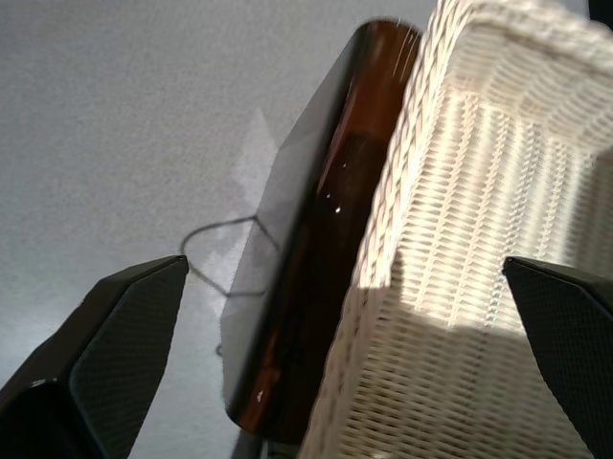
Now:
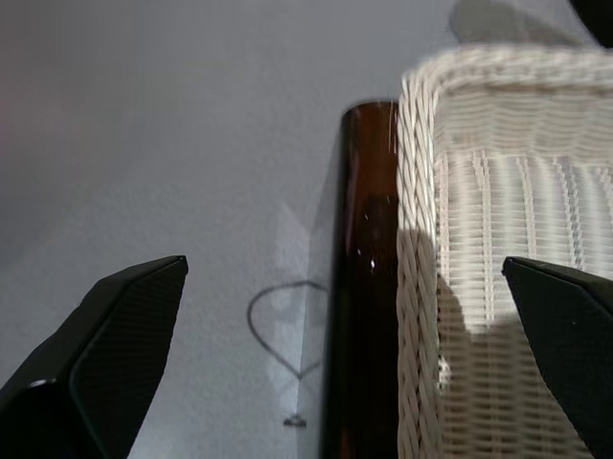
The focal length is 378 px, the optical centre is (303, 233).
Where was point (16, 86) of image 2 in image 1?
out of view
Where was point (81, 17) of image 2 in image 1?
out of view
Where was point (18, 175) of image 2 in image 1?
out of view
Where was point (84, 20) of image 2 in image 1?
out of view
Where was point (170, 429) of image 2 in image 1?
hidden
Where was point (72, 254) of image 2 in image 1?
[13, 96]
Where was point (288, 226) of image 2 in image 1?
[258, 133]
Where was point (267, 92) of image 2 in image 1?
out of view
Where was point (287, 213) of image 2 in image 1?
[260, 121]
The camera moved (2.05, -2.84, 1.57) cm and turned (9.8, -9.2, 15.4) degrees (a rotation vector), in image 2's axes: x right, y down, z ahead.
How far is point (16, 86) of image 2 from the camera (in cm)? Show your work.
Match in image 1: out of view, so can't triangulate
Depth by eye ≈ 71.1 cm
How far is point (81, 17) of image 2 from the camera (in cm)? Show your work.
Match in image 1: out of view, so can't triangulate
Depth by eye ≈ 72.3 cm
